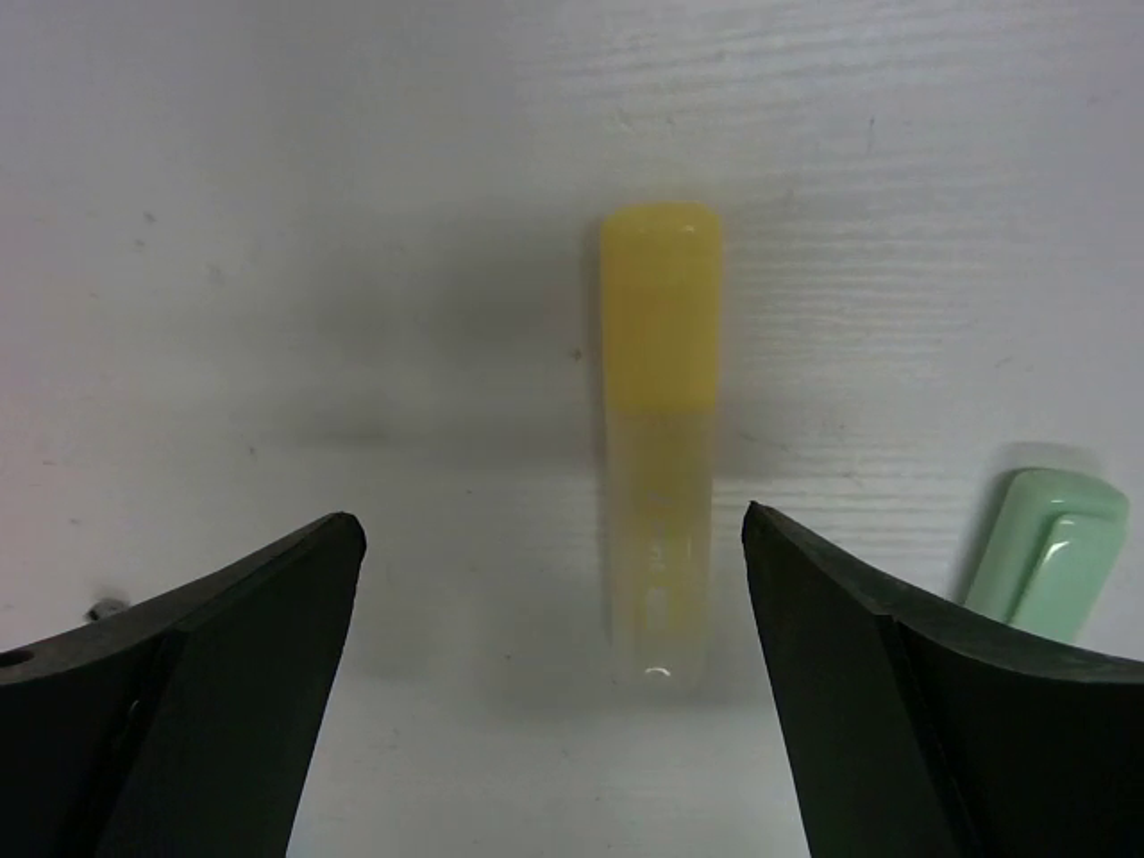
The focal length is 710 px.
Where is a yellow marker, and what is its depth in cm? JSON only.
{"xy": [662, 249], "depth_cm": 13.6}
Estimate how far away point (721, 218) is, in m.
0.145
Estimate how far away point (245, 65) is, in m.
0.143
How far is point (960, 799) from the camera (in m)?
0.066
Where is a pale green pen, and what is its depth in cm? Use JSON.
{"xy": [1059, 535], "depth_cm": 15.1}
